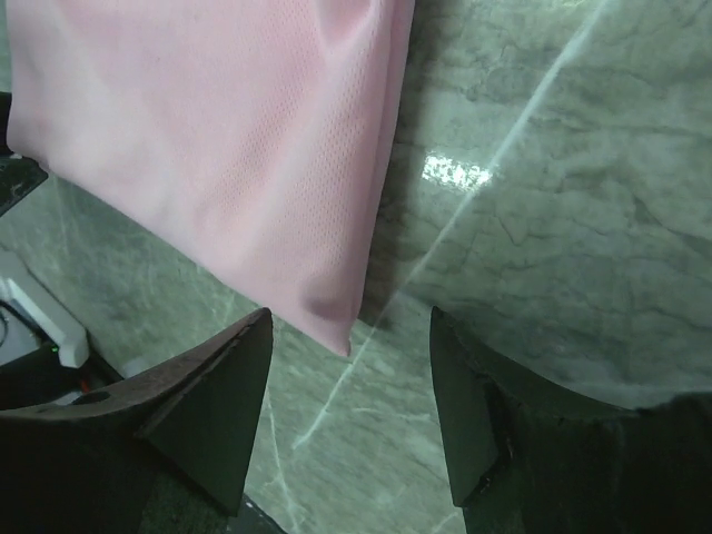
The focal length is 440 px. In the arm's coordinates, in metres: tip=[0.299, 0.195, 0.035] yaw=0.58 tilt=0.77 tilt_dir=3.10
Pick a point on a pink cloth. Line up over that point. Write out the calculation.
Pink cloth: pixel (230, 122)
Spot straight below the gripper: (389, 292)
Error right in the image ≈ -0.052 m
Error up in the image ≈ 0.061 m
Image right, in the arm's axes = (cos(yaw), sin(yaw)) = (cos(0.58), sin(0.58)) = (0.836, 0.548)
Image up, in the arm's axes = (-sin(yaw), cos(yaw)) = (-0.548, 0.836)
Move = error right × image right + error up × image up = -0.052 × (0.836, 0.548) + 0.061 × (-0.548, 0.836) = (-0.077, 0.022) m
Target = tip + move = (0.299, 0.195) + (-0.077, 0.022) = (0.222, 0.217) m
Length of the move = √((-0.077)² + 0.022²) = 0.080 m
Lined up before moving (within 0.02 m)? 0.080 ≥ 0.02, so no
